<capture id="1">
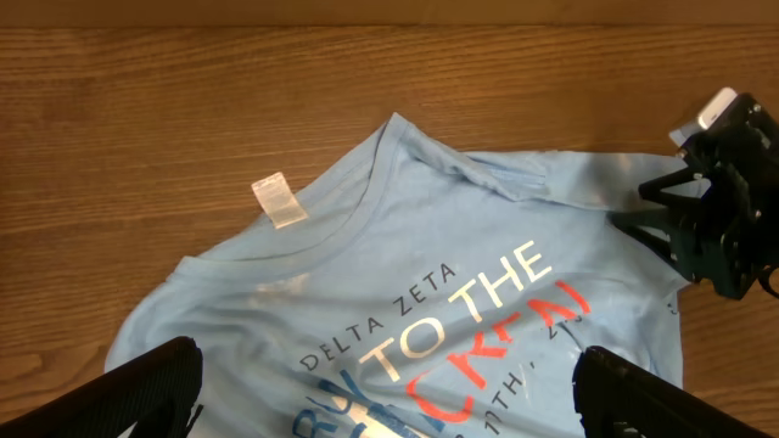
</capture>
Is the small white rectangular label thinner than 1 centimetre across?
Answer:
No
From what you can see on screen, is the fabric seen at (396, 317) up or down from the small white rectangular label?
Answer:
Down
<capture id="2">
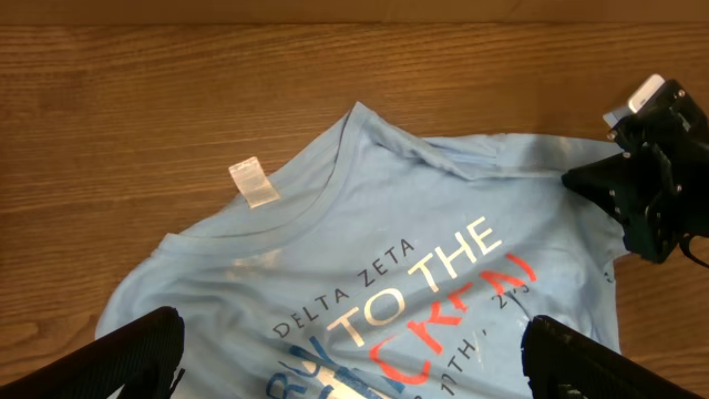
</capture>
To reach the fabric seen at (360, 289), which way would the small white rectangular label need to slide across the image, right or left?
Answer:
Right
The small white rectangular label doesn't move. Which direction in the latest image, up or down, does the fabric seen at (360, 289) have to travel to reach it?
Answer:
Up
